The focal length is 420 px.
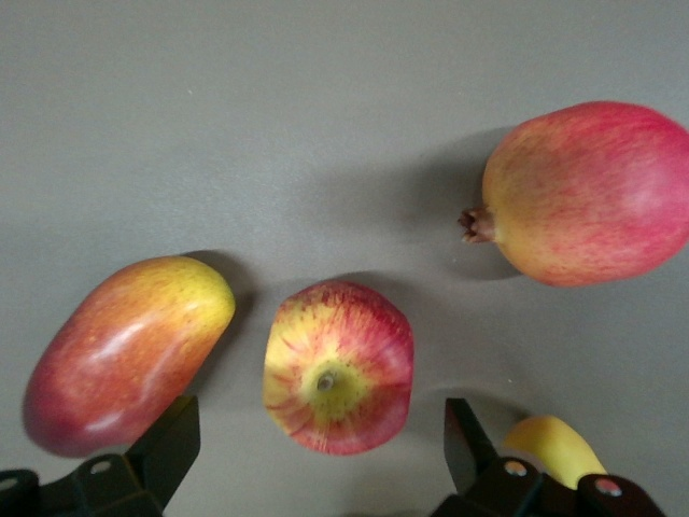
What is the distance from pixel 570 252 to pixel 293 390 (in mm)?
115

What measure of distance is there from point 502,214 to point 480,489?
4.07 inches

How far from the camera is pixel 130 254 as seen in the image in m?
0.23

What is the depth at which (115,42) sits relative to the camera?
0.22m

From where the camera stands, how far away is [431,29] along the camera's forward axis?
20.3 centimetres

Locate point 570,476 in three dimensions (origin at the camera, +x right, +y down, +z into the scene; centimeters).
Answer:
(8.5, 8.2, 15.9)

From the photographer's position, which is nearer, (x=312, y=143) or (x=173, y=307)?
(x=173, y=307)

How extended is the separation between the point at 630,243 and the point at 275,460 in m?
0.21

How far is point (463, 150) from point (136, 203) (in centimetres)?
17.5

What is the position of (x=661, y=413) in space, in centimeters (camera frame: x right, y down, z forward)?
(16.6, 7.9, 21.9)

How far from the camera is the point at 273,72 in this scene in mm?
211

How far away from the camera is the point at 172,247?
226 millimetres

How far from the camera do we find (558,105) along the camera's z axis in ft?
0.67

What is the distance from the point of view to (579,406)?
22.1 centimetres

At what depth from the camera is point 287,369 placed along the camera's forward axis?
161 mm

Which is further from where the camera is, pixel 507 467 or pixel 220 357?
pixel 220 357

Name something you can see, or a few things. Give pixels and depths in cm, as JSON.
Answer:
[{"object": "apple", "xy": [339, 382], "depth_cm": 16.6}, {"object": "oval red-and-yellow fruit", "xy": [124, 350], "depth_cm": 17.9}]
